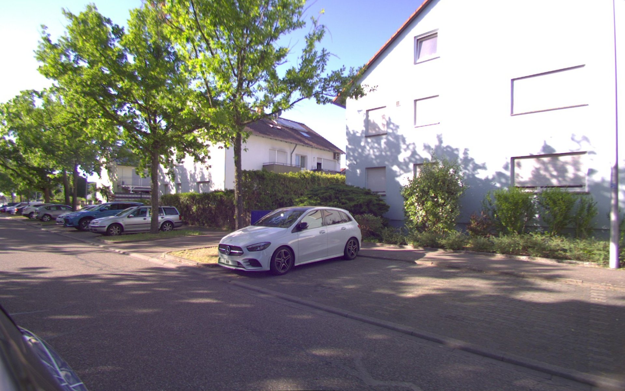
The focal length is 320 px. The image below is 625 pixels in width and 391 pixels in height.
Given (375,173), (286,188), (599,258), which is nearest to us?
(599,258)

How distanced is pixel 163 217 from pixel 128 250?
19.8ft

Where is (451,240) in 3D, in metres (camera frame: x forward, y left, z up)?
(10.19, -4.50, -1.42)

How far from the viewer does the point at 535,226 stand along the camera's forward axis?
36.3 feet

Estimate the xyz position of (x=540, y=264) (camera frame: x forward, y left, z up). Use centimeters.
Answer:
(805, -577, -169)

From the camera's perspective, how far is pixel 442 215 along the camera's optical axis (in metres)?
11.0

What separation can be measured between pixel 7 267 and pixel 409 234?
1164cm

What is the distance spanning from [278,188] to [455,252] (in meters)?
11.1

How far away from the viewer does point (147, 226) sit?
16.7 metres

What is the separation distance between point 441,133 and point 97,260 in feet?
42.2

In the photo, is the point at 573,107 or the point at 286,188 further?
the point at 286,188

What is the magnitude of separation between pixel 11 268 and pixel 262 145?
63.9ft

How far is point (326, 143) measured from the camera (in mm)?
34624

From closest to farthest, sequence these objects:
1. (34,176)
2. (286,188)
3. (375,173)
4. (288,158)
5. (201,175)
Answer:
(375,173) < (286,188) < (201,175) < (288,158) < (34,176)

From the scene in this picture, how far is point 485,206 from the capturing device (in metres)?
12.1

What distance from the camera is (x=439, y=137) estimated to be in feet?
43.6

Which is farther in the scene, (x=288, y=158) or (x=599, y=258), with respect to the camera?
(x=288, y=158)

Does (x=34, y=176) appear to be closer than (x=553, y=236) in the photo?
No

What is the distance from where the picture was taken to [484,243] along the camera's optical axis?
954cm

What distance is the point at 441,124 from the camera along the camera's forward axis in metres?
13.2

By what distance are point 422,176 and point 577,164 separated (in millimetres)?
4728

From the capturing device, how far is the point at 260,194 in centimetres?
1810

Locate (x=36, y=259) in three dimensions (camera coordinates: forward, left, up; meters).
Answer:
(9.14, 7.64, -1.78)
